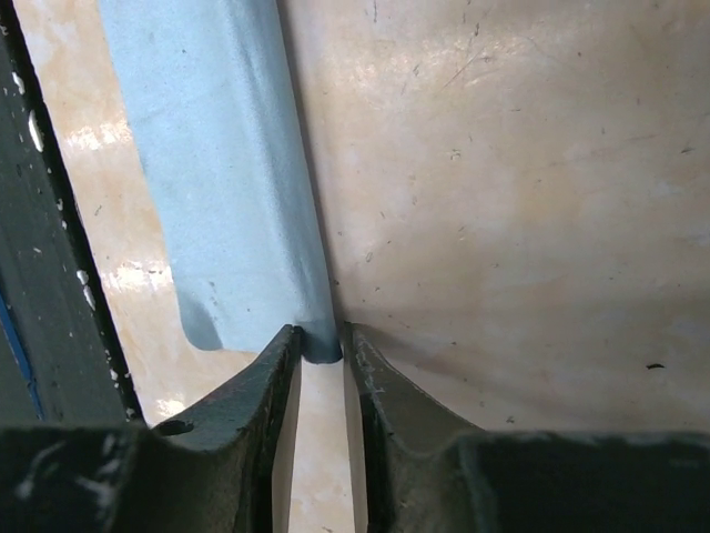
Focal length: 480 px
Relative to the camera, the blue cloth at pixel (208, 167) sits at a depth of 6.0 inches.
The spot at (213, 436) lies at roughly 2.6 inches from the camera.
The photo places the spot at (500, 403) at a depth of 5.5 inches.
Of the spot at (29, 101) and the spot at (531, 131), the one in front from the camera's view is the spot at (531, 131).
